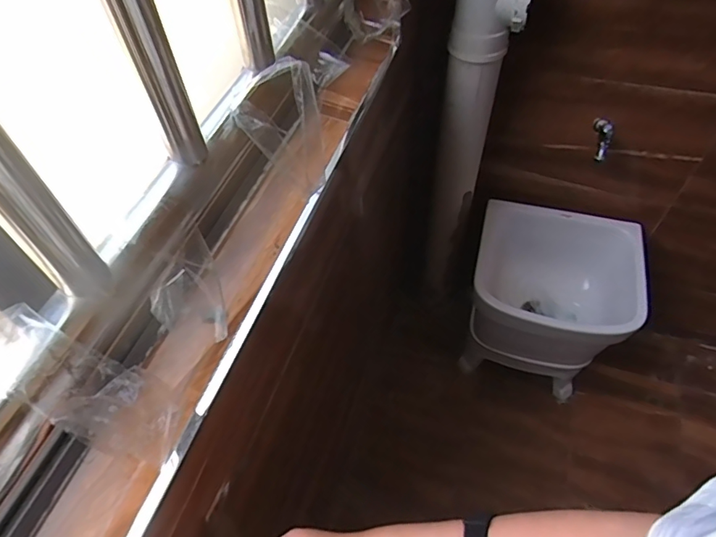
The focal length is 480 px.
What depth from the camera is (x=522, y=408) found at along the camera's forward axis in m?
1.494

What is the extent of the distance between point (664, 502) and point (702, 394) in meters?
0.433

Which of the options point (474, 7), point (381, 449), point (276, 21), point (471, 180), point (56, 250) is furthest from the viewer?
point (381, 449)

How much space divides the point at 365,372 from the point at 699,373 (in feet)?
3.780

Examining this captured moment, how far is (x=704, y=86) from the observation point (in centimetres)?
110.4

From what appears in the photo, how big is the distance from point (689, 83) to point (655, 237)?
420 millimetres

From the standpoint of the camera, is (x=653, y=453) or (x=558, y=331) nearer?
(x=558, y=331)

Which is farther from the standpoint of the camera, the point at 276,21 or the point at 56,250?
the point at 276,21

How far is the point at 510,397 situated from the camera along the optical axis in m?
1.509

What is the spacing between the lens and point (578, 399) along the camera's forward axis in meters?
1.525

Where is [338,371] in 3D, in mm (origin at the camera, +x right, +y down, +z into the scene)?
(-60, 317, 1474)

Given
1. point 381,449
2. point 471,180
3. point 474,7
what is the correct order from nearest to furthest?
1. point 474,7
2. point 471,180
3. point 381,449

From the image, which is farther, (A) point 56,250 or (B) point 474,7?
(B) point 474,7

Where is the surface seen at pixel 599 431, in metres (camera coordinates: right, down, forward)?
(0.740, 0.501, 1.470)

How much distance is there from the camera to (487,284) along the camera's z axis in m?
1.446

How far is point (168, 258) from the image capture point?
1.188 feet

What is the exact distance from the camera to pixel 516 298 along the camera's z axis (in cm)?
143.9

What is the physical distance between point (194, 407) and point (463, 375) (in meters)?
1.196

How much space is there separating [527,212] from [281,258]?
3.292 feet

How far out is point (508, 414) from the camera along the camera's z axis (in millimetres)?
1486

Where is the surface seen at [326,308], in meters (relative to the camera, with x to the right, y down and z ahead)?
(-0.095, 0.122, 1.463)

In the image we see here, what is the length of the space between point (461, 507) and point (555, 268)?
2.396 feet

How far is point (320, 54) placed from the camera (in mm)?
535
